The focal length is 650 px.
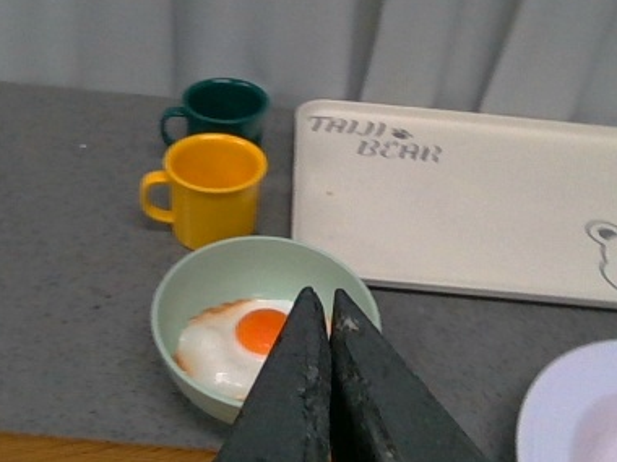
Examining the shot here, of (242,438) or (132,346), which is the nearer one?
(242,438)

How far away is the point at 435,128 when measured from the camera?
0.697 metres

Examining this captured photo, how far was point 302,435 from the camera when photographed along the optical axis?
7.0 centimetres

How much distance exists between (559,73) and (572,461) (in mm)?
423

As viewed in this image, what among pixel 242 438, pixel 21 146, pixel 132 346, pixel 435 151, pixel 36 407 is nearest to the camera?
pixel 242 438

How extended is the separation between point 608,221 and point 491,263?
142 millimetres

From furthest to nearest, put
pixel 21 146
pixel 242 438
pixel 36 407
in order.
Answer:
pixel 21 146 → pixel 36 407 → pixel 242 438

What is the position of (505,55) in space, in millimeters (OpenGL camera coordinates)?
(196, 175, -653)

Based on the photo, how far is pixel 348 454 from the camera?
3.27 inches

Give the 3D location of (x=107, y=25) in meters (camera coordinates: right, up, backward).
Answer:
(-0.205, 0.211, -0.639)

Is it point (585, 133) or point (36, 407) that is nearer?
point (36, 407)

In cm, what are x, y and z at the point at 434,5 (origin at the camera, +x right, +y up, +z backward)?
(12.0, 21.6, -61.8)

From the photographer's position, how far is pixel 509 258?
540 mm

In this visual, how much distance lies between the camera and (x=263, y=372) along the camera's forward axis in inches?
3.14

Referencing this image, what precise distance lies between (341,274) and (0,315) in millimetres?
232

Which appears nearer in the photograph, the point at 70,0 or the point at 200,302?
the point at 200,302

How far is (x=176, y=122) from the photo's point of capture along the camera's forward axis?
2.013ft

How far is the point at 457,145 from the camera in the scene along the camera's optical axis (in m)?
0.674

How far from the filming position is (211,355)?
15.33 inches

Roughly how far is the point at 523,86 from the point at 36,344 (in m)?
0.529

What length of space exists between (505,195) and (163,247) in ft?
1.043

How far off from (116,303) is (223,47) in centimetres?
32.6

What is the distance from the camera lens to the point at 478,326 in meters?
0.479
